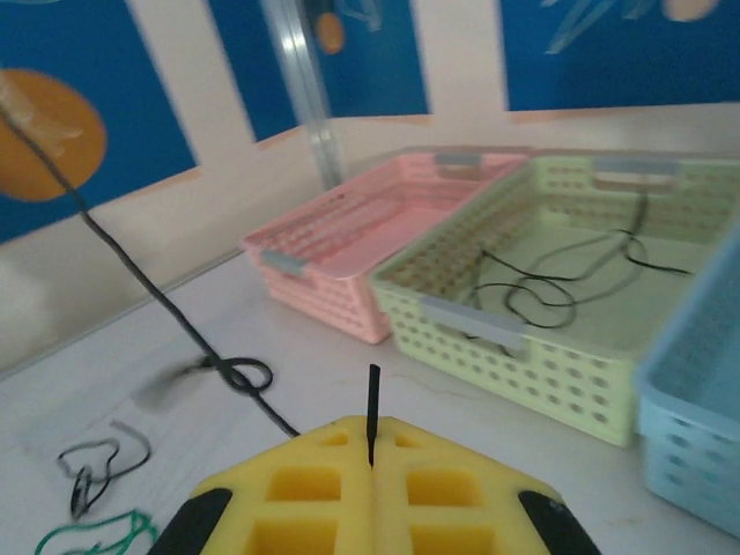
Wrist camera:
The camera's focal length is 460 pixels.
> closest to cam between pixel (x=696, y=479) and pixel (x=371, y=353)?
Pixel (x=696, y=479)
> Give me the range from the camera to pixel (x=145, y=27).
25.3 inches
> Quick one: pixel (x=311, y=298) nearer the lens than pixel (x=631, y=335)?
No
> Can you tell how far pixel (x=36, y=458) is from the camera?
15.8 inches
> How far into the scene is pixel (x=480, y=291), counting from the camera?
17.8 inches
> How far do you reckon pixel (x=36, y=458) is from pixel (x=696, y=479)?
19.4 inches
